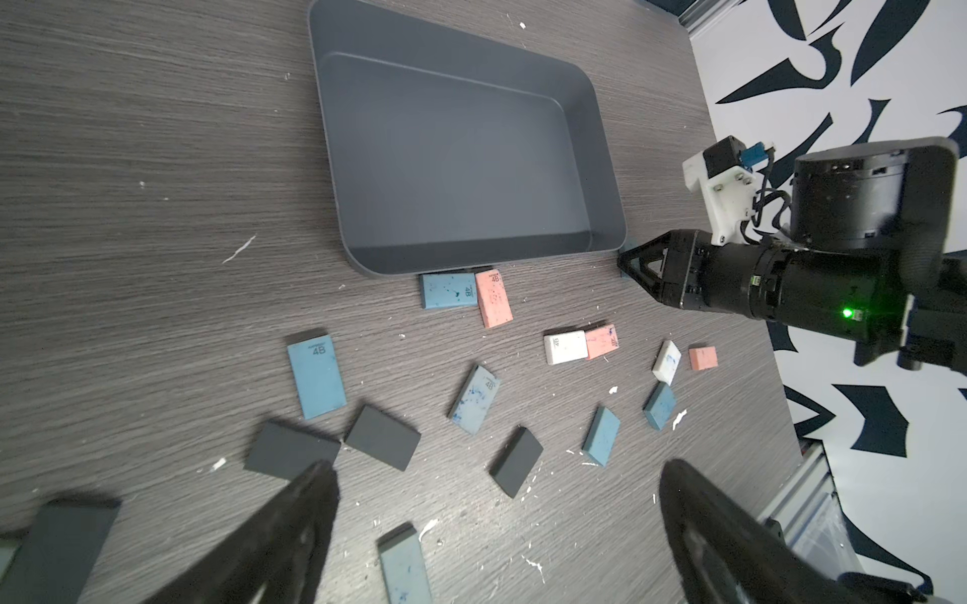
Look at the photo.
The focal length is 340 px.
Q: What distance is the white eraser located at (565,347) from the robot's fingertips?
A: 0.234 m
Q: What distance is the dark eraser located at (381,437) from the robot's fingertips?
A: 0.153 m
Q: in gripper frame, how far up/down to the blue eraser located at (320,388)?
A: 0.058 m down
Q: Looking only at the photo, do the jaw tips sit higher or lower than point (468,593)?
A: higher
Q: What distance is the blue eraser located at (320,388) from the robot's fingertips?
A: 0.157 m
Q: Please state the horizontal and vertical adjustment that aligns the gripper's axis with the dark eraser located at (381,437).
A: 0.073 m to the left / 0.094 m down
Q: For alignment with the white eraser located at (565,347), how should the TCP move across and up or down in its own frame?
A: 0.070 m to the right / 0.100 m down
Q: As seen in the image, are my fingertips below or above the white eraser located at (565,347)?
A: below
